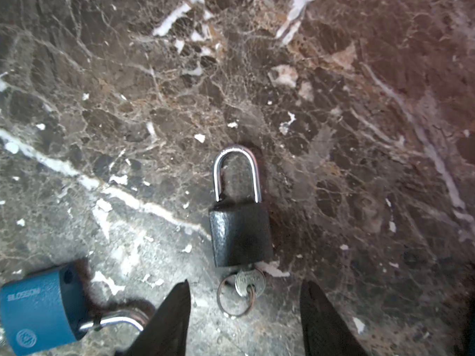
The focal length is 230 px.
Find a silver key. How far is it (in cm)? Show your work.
Pixel: (251, 277)
Edge pixels: (235, 283), (265, 283)
Size in pixels = 265 - 235 = 30 px
Actual size ~ 1.7 cm
Distance from the camera = focal length * actual size / size in pixels = 230 * 1.7 / 30 = 13.0 cm
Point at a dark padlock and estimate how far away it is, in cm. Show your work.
Pixel: (240, 221)
Edge pixels: (211, 208), (262, 201)
Size in pixels = sqrt((262 - 211)**2 + (208 - 201)**2) = 51 px
Actual size ~ 2.7 cm
Distance from the camera = focal length * actual size / size in pixels = 230 * 2.7 / 51 = 12.2 cm
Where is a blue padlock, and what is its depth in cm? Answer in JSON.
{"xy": [40, 319], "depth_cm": 12.1}
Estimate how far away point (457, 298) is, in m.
0.130
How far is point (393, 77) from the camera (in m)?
0.133
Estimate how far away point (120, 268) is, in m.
0.135
